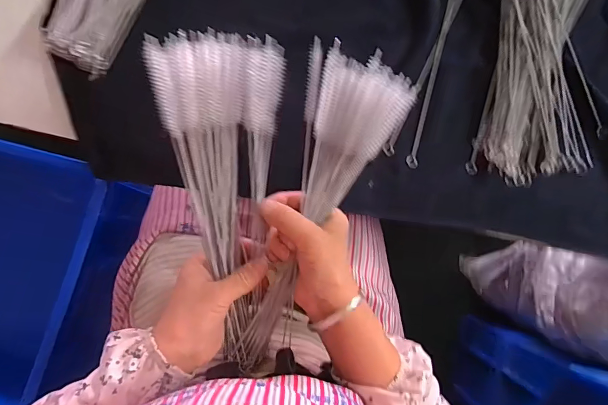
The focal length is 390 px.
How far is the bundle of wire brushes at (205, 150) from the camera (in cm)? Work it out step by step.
Edges: (154, 37), (244, 363)
Real size ≈ 30.2 cm
Apparent size = √((244 − 154)² + (363 − 37)²) = 338 px
Depth = focal length × real size ÷ apparent size = 390 × 30.2 ÷ 338 = 34.8 cm
